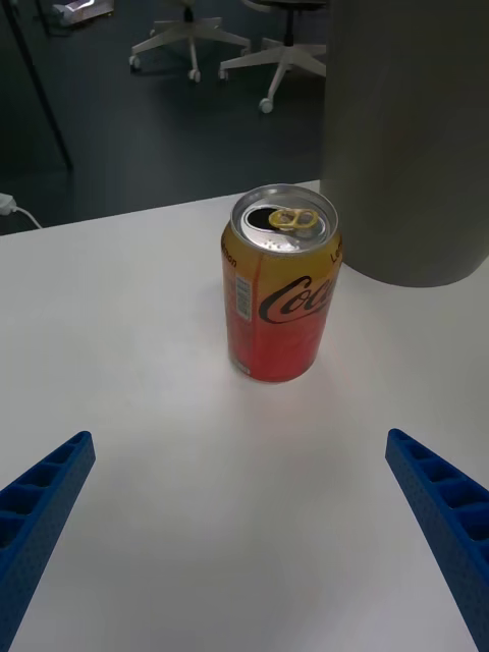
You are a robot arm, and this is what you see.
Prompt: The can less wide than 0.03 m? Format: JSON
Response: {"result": false}

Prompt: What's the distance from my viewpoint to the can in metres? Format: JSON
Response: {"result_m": 0.202}

